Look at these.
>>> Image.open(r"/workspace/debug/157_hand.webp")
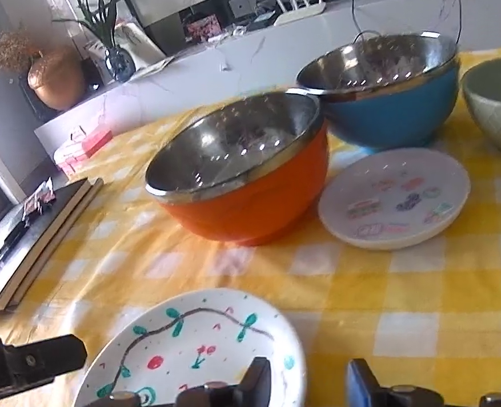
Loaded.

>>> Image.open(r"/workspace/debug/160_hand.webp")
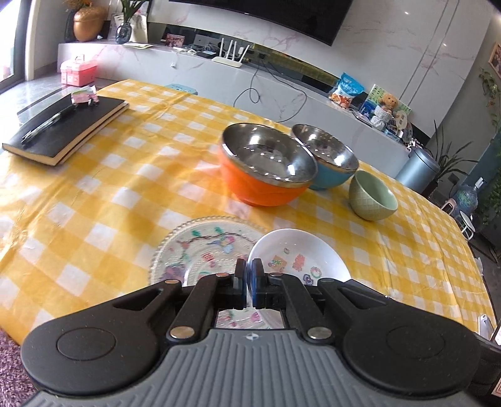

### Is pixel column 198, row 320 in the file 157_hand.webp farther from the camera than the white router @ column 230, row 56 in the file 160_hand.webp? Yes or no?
no

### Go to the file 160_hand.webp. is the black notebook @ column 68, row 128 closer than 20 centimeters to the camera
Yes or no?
no

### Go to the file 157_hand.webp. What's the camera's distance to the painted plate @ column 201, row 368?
~21.0 centimeters

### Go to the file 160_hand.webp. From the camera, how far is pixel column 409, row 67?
~118.9 centimeters

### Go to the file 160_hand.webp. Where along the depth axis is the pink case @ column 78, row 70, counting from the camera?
~106.7 centimeters

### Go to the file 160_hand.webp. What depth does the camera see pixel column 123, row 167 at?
~26.6 centimeters

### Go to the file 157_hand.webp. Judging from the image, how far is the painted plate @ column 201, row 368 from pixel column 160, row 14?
~192.6 centimeters

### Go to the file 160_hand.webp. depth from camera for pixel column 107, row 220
~20.6 centimeters

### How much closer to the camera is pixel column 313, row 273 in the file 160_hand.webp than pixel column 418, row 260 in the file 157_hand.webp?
3.4 centimeters

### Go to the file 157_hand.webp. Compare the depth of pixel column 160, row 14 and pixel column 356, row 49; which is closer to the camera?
pixel column 356, row 49

